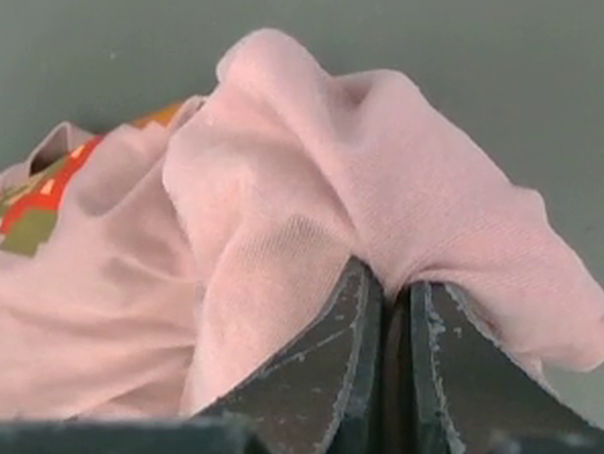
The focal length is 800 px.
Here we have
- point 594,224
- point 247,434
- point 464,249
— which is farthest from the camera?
point 594,224

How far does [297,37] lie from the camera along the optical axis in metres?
0.428

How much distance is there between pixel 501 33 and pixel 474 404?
369 mm

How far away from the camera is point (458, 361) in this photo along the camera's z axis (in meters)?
0.093

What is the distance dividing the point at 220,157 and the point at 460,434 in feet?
0.338

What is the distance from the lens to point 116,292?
35.8 centimetres

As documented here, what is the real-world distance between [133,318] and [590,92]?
257mm

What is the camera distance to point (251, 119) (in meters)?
0.162

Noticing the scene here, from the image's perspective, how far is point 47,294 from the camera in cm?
36.7

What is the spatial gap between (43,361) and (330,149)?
10.52 inches

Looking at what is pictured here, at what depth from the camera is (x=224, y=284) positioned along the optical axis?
15.4 centimetres

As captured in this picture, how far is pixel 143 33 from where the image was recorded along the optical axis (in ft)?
1.430

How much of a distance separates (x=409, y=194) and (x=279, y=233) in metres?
0.025

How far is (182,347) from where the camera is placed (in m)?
0.362

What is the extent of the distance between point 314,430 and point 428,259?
0.065m

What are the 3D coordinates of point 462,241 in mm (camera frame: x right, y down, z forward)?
(28, 3, 138)

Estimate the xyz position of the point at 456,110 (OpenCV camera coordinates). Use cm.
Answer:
(8.3, -6.2, 41.7)

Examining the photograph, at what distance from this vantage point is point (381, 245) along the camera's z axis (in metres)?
0.137

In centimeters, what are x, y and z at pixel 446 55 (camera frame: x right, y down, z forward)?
(7.8, -9.2, 41.9)

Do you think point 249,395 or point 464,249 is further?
point 464,249

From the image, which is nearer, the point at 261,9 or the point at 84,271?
the point at 84,271

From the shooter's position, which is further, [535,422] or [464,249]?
[464,249]

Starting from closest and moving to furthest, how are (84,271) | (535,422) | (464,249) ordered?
(535,422), (464,249), (84,271)
